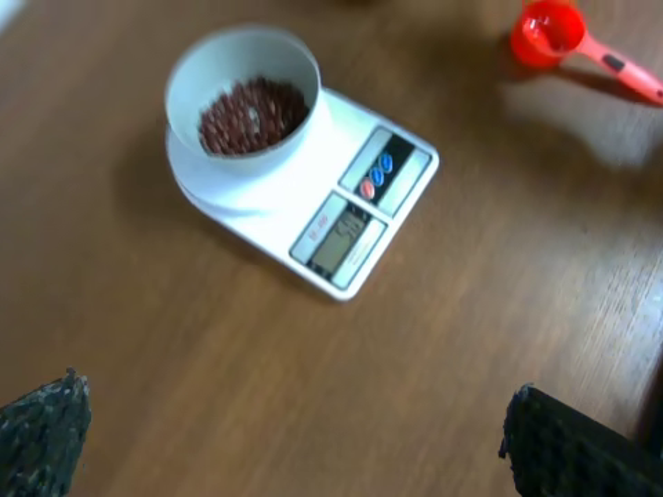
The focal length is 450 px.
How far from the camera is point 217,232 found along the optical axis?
15.61 inches

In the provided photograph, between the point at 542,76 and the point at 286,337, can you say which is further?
the point at 542,76

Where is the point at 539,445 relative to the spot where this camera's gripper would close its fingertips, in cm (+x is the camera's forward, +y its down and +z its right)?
(-0.6, 0.4, 4.7)

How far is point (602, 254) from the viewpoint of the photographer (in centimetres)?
36.9

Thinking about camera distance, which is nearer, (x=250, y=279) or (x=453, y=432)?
(x=453, y=432)

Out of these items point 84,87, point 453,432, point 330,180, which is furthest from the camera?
point 84,87

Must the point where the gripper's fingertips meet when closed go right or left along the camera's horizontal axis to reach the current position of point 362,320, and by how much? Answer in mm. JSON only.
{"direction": "right", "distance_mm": 31}

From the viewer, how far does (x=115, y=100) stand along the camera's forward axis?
1.486 ft

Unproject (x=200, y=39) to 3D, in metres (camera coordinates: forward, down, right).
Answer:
(0.470, -0.224, -0.140)

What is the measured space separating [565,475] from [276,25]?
1.591 feet

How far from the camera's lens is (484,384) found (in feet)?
1.124

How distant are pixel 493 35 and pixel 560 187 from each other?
0.169 metres

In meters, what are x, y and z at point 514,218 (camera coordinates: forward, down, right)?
(0.383, -0.025, 0.152)

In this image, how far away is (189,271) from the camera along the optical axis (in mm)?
386

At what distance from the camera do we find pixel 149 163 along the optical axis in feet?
1.394

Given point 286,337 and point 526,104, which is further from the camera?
point 526,104

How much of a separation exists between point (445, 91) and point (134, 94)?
31.3 cm

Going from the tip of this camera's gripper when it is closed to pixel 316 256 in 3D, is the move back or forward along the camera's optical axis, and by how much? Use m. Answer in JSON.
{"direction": "forward", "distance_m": 0.267}

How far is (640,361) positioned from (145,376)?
1.251ft

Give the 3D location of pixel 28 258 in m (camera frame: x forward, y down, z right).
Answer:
(0.402, 0.010, -0.285)

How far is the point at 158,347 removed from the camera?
1.202ft

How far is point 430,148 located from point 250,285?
194 mm

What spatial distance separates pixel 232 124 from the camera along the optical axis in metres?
0.373

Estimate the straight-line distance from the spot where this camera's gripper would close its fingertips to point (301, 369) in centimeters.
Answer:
26.7

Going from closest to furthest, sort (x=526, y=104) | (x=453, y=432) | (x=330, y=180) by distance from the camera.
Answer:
(x=453, y=432)
(x=330, y=180)
(x=526, y=104)

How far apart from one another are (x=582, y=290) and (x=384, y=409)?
0.180 metres

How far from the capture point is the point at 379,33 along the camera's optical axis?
1.492 feet
